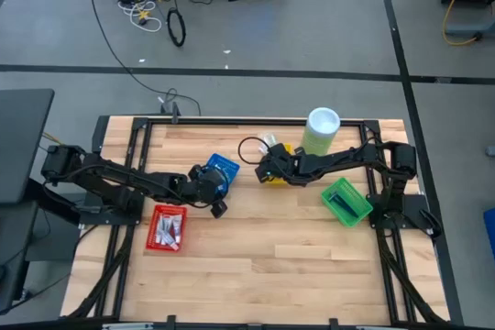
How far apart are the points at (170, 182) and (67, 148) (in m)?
0.26
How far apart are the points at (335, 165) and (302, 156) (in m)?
0.11
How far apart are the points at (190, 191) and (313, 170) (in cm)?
33.7
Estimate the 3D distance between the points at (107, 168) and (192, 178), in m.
0.29
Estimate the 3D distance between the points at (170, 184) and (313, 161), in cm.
39.7
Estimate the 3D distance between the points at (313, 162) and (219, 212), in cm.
31.1
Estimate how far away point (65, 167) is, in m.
0.69
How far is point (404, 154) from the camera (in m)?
0.69
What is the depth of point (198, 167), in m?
0.93
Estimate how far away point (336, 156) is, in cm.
76.9
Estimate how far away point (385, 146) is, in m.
0.72
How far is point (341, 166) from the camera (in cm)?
75.7
